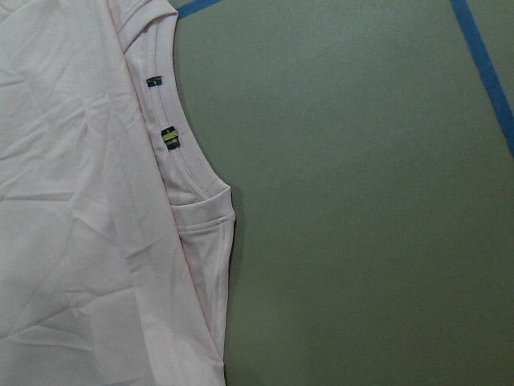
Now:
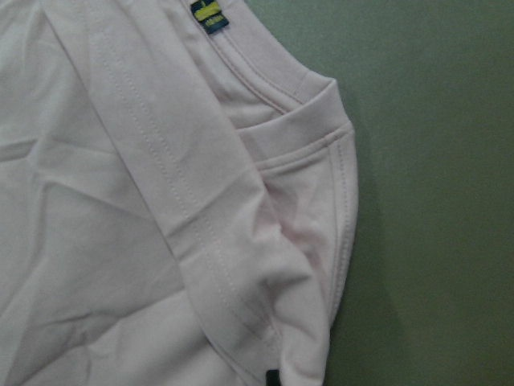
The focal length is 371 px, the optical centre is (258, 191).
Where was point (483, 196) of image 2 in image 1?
[315, 263]
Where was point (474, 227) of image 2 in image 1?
[307, 281]
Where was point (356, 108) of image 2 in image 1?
[251, 199]
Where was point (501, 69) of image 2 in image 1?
[341, 187]
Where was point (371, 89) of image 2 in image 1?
[261, 189]
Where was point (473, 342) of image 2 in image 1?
[295, 348]
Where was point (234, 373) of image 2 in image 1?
[163, 339]
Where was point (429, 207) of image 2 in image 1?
[283, 265]
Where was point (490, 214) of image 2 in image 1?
[318, 275]
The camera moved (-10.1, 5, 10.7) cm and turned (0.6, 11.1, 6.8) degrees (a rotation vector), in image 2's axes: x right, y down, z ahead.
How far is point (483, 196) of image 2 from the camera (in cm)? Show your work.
Match in image 1: (315, 263)
Lens distortion: small
With the camera's turn undone = (315, 263) rotated by (-0.6, -11.1, -6.8) degrees = (251, 263)
Disparity in x = 251 - 483 = -232 px
Pixels from centre = 251 - 258 = -7 px
Depth = (focal length · move right - pixels from centre · move ahead) / disparity = (371 · (-10.1) - (-7) · 10.7) / (-232) = (-3747.1 - (-74.9)) / (-232) = -3672.2 / (-232) = 15.8 cm
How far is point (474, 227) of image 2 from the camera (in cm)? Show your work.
Match in image 1: (307, 281)
Lens distortion: small
With the camera's turn undone = (307, 281) rotated by (-0.6, -11.1, -6.8) degrees = (245, 282)
Disparity in x = 245 - 474 = -229 px
Pixels from centre = 245 - 258 = -13 px
Depth = (focal length · move right - pixels from centre · move ahead) / disparity = (371 · (-10.1) - (-13) · 10.7) / (-229) = (-3747.1 - (-139.1)) / (-229) = -3608 / (-229) = 15.8 cm
